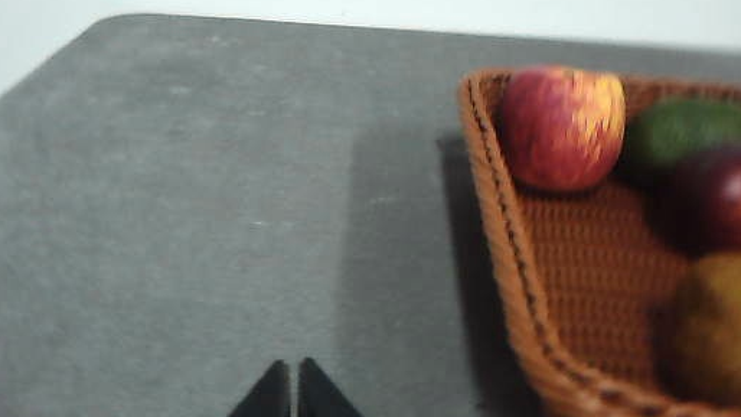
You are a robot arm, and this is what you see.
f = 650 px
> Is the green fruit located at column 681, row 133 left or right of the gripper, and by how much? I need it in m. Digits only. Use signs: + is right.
0.215
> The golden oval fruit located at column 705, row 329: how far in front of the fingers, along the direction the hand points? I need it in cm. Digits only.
11.2
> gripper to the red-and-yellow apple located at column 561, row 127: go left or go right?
right
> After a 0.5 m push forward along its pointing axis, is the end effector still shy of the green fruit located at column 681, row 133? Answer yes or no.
No
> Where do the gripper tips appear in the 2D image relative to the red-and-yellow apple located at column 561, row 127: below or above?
Below
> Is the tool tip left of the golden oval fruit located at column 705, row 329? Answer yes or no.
Yes
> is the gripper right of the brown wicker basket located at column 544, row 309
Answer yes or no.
No
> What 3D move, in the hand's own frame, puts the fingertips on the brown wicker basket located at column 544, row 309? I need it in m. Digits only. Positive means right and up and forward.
(0.085, -0.037, 0.096)
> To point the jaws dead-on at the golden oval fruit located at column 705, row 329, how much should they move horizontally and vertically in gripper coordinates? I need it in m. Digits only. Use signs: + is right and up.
(0.153, -0.053)
